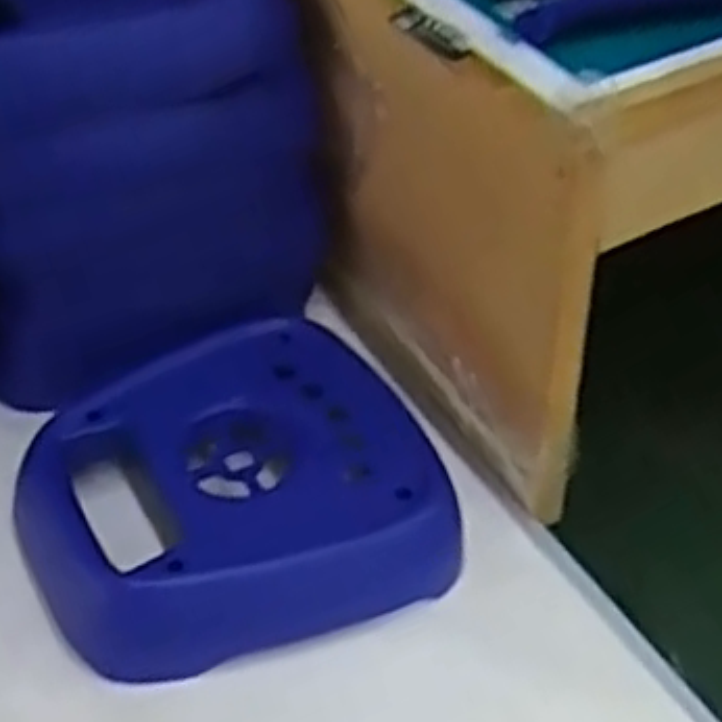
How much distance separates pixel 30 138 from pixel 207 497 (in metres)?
0.18

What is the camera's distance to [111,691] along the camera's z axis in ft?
1.52

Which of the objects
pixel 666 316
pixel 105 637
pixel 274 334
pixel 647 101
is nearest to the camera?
pixel 647 101

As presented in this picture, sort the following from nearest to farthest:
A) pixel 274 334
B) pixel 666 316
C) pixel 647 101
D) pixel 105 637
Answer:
1. pixel 647 101
2. pixel 105 637
3. pixel 274 334
4. pixel 666 316

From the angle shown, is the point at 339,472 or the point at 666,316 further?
the point at 666,316

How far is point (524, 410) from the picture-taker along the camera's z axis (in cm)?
49.7

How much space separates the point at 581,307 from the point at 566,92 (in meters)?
0.09

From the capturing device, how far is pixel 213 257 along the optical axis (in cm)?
58.1

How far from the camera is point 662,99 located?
1.358ft

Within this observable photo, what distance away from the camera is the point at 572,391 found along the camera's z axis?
1.576 ft

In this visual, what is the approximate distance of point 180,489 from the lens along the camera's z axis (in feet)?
1.65

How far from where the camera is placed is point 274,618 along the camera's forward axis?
1.533ft

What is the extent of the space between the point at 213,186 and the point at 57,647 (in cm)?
22.0

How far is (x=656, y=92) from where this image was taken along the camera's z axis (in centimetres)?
41.2

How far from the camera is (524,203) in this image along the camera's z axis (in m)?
0.45

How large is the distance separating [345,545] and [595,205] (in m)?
0.16

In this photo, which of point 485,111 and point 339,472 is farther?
point 339,472

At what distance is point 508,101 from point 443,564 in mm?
192

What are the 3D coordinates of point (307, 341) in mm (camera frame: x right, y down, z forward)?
(-25, -9, 558)

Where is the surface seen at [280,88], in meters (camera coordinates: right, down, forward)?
(-0.037, -0.125, 0.539)

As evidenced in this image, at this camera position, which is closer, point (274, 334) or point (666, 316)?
point (274, 334)

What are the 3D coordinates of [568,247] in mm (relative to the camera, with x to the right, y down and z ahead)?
(74, -41, 438)

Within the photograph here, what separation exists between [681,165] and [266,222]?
0.712 ft
